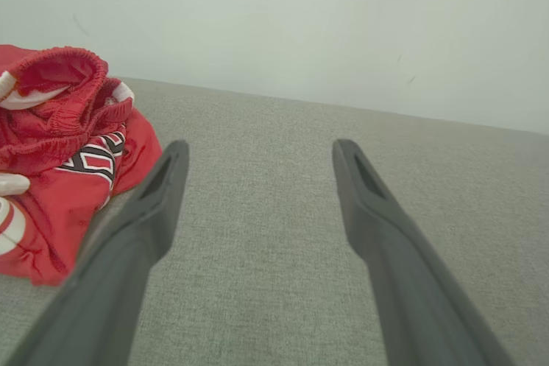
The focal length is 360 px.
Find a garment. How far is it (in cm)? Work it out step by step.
Position in the image: (18, 111)
Edge pixels: (18, 275), (27, 49)
Span in pixels = √((27 - 18)² + (275 - 49)²) = 226 px
Physical span ≈ 14.2 cm
Distance = focal length · physical span / span in pixels = 360 · 14.2 / 226 = 22.6 cm
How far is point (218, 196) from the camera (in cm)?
29.2
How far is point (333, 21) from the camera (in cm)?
60.6
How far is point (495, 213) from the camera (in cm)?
31.4
